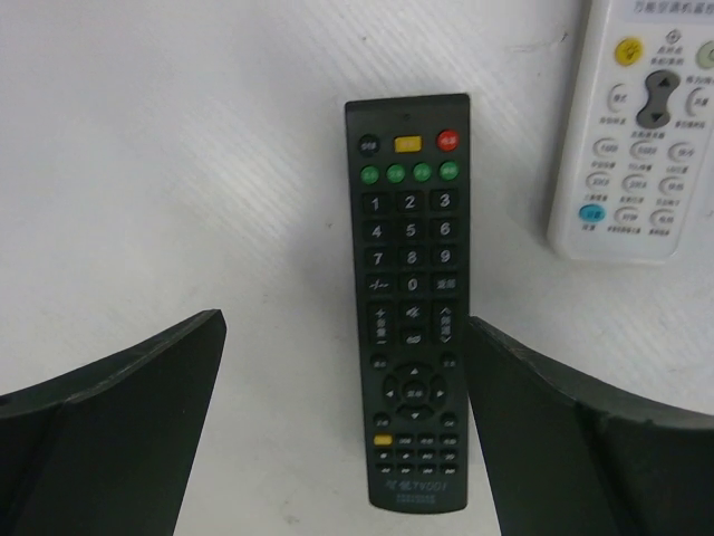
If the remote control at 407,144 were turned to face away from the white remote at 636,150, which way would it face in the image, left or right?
left
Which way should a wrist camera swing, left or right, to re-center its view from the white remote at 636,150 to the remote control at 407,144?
left
